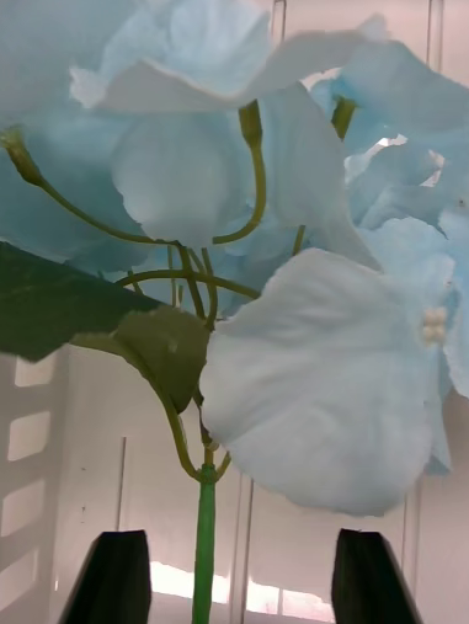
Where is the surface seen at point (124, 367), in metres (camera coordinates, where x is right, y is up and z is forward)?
(-0.044, -0.022, 0.194)

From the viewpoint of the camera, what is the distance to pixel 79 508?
0.632 ft

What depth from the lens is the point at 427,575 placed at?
173mm

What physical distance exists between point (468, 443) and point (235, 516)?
0.296 feet

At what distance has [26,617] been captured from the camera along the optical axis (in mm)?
187

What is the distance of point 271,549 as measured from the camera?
182mm

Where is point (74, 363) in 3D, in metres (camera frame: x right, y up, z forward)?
(-0.065, -0.021, 0.196)

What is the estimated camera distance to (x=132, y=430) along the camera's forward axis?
192 millimetres

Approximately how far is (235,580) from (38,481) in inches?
3.33

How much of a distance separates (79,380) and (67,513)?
0.174ft

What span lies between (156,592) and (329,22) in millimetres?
238

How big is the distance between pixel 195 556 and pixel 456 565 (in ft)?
0.314

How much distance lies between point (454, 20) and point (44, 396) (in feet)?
0.716

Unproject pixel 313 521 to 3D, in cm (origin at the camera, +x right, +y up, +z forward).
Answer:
(2.9, -7.8, 18.0)

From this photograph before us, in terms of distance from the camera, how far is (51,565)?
194 millimetres

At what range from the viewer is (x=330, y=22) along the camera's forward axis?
0.194m

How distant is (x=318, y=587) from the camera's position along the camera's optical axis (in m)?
0.179

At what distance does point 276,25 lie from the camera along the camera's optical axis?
0.649 ft
